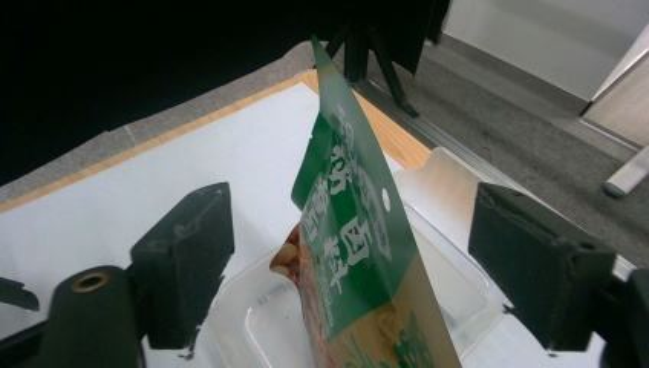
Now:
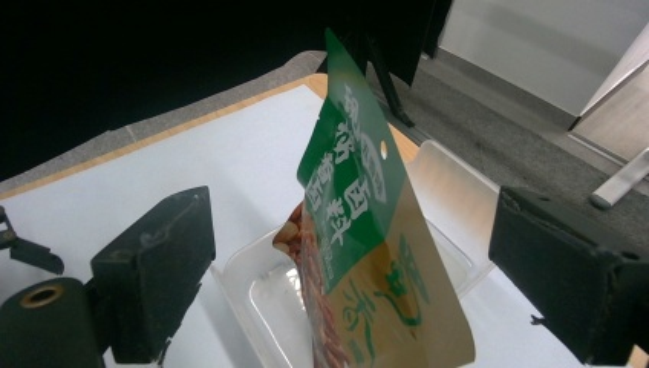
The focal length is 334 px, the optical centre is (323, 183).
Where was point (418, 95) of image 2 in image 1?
[422, 84]
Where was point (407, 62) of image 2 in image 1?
[410, 51]
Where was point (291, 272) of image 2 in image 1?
[292, 294]
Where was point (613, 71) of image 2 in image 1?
[627, 52]
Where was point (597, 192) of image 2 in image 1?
[611, 180]
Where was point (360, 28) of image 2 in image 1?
[361, 15]
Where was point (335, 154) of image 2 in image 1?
[331, 182]
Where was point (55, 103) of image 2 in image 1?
[50, 105]
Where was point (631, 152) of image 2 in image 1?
[646, 137]
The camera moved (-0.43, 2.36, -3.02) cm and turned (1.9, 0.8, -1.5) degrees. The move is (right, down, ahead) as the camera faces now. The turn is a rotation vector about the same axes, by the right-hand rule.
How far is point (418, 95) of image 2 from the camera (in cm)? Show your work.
In image 1: (422, 84)
Lens distortion: small
Without the rotation = (422, 84) rotated by (-1.9, -0.8, 1.5) degrees = (418, 99)
Disparity in y = 99 - 95 = 4 px, too small to triangulate
Estimated depth ≈ 166.5 cm
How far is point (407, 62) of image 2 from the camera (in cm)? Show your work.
In image 1: (410, 51)
Lens distortion: small
Without the rotation = (410, 51) rotated by (-1.9, -0.8, 1.5) degrees = (407, 66)
Disparity in y = 66 - 62 = 4 px, too small to triangulate
Estimated depth ≈ 140.7 cm
